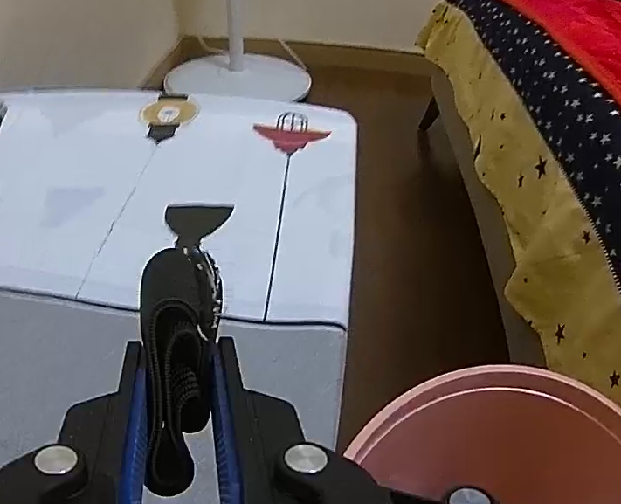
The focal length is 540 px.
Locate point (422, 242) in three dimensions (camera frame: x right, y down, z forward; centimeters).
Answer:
(21.7, -1.7, 102.1)

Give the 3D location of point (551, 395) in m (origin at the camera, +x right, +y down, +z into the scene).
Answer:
(0.170, 0.096, 0.334)

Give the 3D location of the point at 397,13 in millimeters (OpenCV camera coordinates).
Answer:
(286, -685, 1463)

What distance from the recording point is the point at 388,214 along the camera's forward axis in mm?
1074

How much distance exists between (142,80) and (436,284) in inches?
33.49

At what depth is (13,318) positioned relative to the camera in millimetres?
328

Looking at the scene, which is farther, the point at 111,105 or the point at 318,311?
the point at 111,105

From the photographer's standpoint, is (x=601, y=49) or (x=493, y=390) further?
(x=601, y=49)

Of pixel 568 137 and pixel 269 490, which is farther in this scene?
pixel 568 137

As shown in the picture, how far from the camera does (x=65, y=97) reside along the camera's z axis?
1.869ft

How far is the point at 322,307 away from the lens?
0.358 meters

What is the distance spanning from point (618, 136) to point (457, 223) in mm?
672

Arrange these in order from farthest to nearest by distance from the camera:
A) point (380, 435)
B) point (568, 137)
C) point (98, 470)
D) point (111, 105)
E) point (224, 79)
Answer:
point (224, 79)
point (111, 105)
point (568, 137)
point (380, 435)
point (98, 470)

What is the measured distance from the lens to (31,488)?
0.060 m

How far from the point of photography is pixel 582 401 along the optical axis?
0.325 m

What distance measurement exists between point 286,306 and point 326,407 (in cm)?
8.3

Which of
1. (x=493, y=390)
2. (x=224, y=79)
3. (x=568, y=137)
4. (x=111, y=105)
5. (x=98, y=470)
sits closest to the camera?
(x=98, y=470)

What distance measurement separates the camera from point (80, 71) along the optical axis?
894 millimetres

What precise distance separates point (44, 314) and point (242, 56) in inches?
46.00

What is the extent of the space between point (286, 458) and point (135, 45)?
1.267 metres

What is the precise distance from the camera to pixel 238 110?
560 mm

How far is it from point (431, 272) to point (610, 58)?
1.763 feet

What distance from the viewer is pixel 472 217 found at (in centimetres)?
109.2
